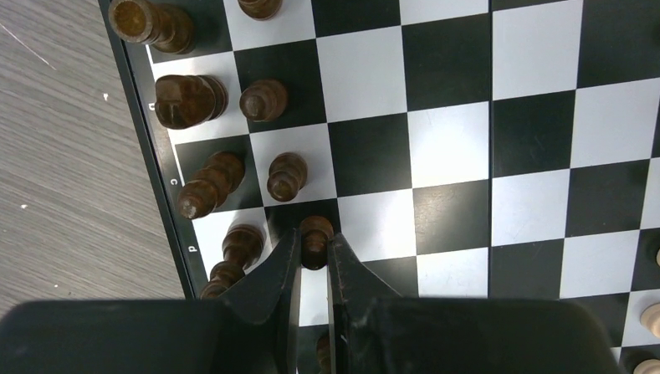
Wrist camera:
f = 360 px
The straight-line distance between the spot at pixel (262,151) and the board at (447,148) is 7.5 centimetres.
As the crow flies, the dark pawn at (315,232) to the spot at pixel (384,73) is 6.6 centimetres.
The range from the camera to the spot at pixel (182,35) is 12.7 centimetres.
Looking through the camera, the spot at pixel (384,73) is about 13.8 centimetres away.
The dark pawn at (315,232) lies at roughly 14.2 centimetres from the camera.
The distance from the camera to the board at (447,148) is 14.7 centimetres.
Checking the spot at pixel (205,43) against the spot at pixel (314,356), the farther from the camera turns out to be the spot at pixel (314,356).
